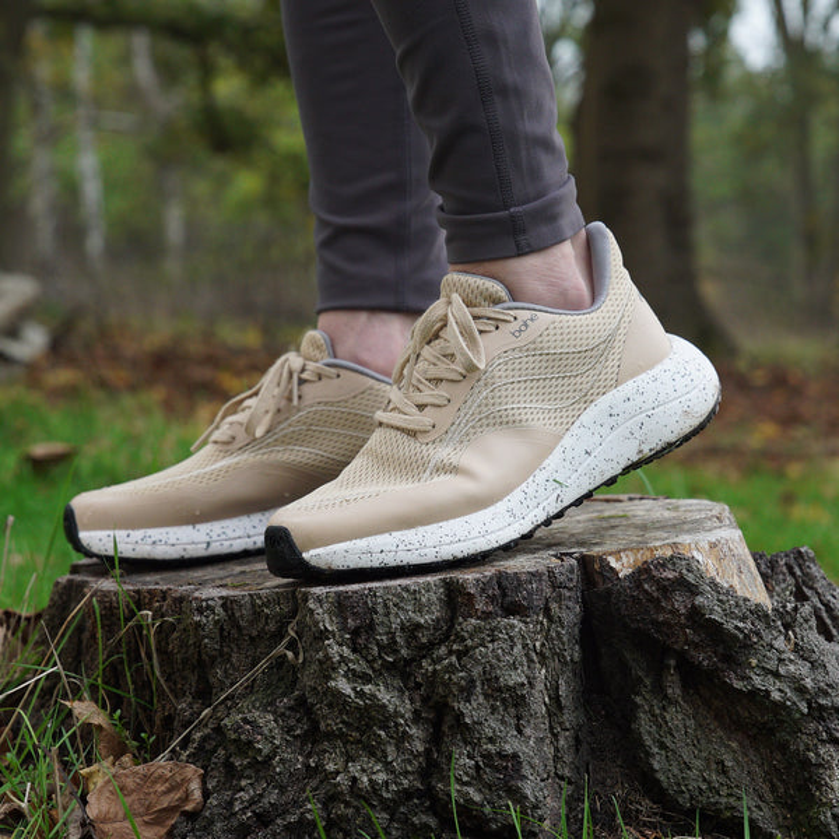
Measured from the camera, the mesh upper of shoe near (498, 393) is 32.8 inches away.
Seen from the camera, the pair of beige sneakers near (422, 436) lies at a depth of 32.7 inches.
From one end to the other, the black outsole near (304, 571) is roughly 9.8 inches.
The longest measurement of the pair of beige sneakers near (422, 436) is around 14.9 inches.
The Euclidean distance from the white speckled midsole near (561, 473) to the pair of beige sneakers near (422, 436) measures 3.2 inches.
To fit around the mesh upper of shoe near (498, 393), the fingers should spread 3.6 inches.
